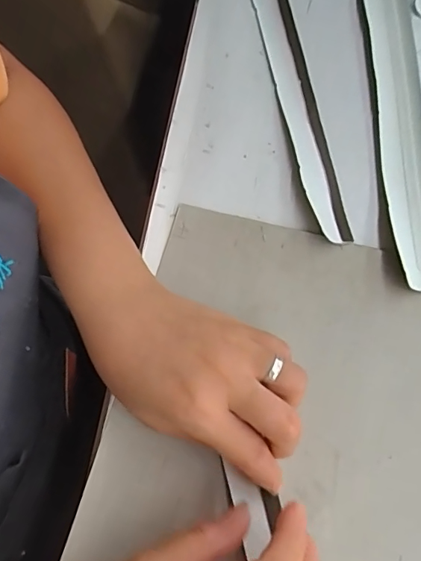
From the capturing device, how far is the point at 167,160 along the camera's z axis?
1.035 feet

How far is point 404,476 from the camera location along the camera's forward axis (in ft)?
0.790

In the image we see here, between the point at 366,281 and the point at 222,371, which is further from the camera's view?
the point at 366,281

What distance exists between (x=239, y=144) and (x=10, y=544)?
33.2 cm

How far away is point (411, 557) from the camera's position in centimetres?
22.8

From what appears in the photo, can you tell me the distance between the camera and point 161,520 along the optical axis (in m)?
0.241

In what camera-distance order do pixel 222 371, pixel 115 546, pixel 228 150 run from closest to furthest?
1. pixel 222 371
2. pixel 115 546
3. pixel 228 150

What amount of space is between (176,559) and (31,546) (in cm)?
20.3

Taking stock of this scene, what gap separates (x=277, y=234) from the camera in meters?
0.293

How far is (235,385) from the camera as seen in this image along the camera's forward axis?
8.36 inches

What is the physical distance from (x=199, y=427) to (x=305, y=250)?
13.7 centimetres

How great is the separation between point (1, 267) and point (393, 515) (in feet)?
0.798

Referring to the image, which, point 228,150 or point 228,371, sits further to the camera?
point 228,150

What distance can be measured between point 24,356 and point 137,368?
0.243 feet

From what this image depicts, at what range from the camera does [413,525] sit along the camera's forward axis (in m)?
0.233

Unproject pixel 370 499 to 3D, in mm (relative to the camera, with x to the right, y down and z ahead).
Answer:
(87, 119, 238)

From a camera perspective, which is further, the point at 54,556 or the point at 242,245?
the point at 54,556

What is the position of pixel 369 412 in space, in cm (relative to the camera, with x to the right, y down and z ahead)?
(9.0, 7.5, 25.0)

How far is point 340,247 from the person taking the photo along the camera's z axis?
0.287m

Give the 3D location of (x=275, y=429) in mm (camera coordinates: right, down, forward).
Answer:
(31, 71, 210)

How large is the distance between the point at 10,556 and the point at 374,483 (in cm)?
26.7

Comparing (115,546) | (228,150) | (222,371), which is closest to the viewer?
(222,371)

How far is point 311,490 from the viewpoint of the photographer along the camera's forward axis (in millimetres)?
239
